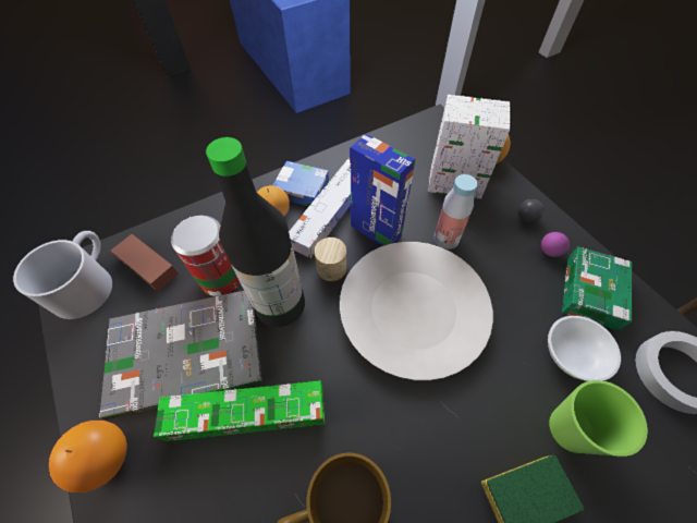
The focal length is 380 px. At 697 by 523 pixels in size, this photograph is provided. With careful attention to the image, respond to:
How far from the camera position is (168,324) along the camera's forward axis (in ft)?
1.816

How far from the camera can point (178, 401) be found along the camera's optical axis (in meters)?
0.471

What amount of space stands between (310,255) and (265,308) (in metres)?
0.141

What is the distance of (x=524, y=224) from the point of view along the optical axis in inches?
26.01

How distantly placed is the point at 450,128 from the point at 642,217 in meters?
1.284

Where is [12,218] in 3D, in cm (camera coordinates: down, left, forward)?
(-16.5, 129.2, 147.6)

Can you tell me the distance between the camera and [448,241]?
0.617 m

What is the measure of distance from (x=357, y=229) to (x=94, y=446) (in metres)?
0.456

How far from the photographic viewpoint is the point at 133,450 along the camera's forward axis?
0.479 meters

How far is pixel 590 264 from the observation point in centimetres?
57.7

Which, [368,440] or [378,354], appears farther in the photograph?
[378,354]

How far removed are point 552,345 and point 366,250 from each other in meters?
0.306

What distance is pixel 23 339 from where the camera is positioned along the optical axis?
3.975 ft

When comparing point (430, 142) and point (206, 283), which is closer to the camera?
point (206, 283)

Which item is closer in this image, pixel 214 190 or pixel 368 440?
pixel 368 440

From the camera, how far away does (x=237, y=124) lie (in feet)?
5.768

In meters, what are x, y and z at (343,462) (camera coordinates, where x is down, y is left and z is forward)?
(0.240, 0.006, 0.458)
